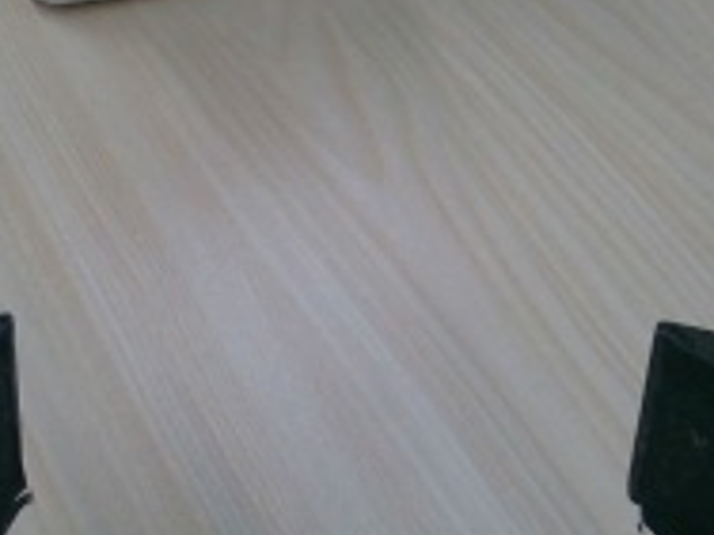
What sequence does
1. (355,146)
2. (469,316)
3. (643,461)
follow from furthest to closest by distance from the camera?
(355,146)
(469,316)
(643,461)

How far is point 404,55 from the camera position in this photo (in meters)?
0.305

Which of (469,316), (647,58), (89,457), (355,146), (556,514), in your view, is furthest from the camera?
(647,58)

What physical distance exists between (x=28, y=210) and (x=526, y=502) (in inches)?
6.50

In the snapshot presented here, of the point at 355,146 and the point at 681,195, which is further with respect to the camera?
the point at 681,195

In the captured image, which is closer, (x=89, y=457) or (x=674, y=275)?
(x=89, y=457)

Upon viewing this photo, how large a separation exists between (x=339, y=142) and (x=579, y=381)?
0.350 feet

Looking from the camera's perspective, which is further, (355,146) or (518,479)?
(355,146)

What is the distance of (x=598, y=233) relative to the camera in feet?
0.946

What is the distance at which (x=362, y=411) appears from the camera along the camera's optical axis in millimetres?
234

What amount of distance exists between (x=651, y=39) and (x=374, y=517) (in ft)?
0.744

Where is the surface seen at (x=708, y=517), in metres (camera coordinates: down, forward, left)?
(0.026, 0.088, -0.035)

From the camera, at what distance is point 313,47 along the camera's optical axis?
295 millimetres

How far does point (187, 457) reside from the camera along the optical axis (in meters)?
0.213

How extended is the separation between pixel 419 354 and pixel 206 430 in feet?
0.223

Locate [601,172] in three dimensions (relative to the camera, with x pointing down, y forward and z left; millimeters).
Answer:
(-33, 303, -84)

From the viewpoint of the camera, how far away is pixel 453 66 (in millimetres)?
308

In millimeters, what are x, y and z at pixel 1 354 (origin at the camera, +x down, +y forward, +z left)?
(9, 85, 39)

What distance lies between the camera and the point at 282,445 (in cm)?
22.2

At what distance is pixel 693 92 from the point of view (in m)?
0.334

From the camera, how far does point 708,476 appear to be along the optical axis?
0.292ft

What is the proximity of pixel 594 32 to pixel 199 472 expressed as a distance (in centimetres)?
23.2

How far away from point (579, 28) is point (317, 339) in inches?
6.94
